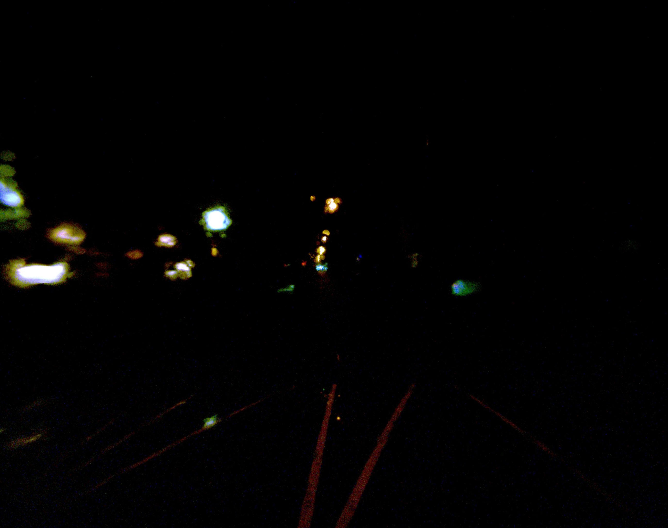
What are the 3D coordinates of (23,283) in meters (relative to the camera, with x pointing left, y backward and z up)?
(8.82, -6.63, -0.48)

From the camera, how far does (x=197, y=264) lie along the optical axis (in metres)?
10.1

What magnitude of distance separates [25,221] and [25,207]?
0.38m

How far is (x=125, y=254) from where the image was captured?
864 centimetres

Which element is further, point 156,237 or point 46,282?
point 156,237

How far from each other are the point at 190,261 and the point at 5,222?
4600mm

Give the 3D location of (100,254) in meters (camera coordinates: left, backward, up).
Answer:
(8.19, -8.17, 0.43)

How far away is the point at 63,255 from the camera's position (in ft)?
23.8

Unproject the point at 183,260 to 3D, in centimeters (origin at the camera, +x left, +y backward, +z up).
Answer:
(617, -955, 24)

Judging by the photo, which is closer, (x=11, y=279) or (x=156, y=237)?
(x=11, y=279)

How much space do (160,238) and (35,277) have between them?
324cm

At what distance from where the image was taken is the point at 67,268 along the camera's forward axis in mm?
7296

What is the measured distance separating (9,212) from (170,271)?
13.8 ft

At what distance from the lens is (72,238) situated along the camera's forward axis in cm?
733

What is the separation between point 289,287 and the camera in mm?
13230

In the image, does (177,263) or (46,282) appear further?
(177,263)

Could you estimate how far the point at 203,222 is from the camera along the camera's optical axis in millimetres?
10331

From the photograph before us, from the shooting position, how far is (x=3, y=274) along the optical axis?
6.56m

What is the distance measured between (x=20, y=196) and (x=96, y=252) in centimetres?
218

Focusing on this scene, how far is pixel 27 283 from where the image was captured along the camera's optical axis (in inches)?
264

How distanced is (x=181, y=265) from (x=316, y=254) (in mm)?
48562
